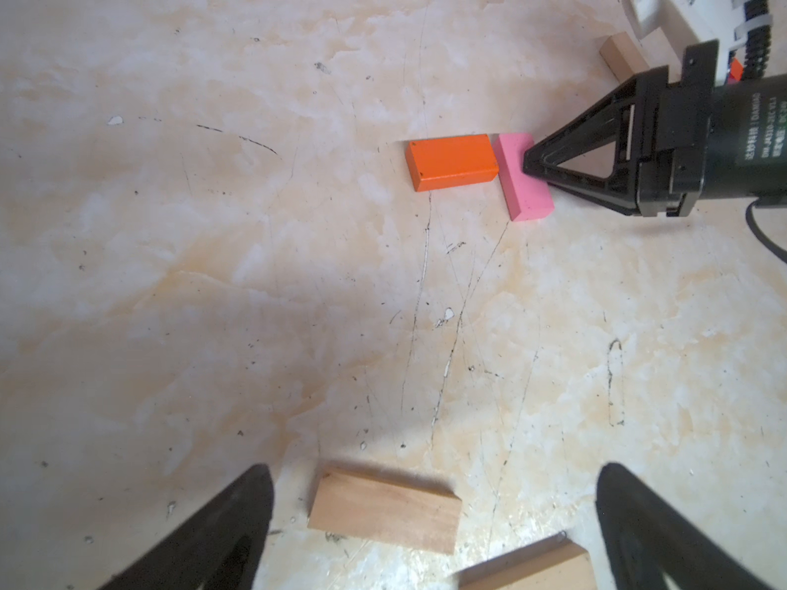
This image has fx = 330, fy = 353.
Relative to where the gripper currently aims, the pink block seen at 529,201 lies 68 millimetres to the right and 36 millimetres up.
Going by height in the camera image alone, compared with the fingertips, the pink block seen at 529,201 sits higher.
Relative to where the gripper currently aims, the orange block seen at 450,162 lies 12 millimetres to the right and 60 millimetres up.
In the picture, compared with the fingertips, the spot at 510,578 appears lower.
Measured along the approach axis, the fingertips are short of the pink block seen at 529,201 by 177 millimetres.
